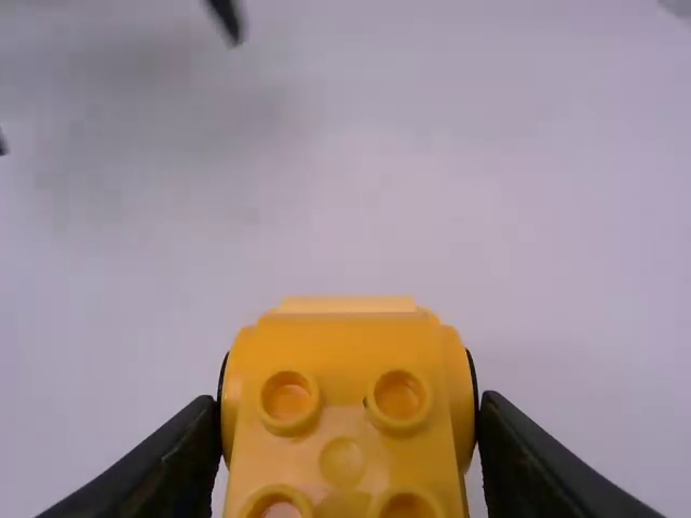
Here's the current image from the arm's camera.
In the depth comparison of the yellow block located at column 342, row 362 and pixel column 672, row 369, the closer one is the yellow block located at column 342, row 362.
The distance between the camera and pixel column 273, row 160 comes out to 23.6 centimeters.
The distance between the lens and pixel column 161, row 137 is 24.6 centimeters.
Pixel column 495, row 195 lies at roughly 22.1 centimeters from the camera.
Weighing pixel column 484, row 207 against pixel column 601, row 321 for camera distance, the nearer is pixel column 601, row 321.
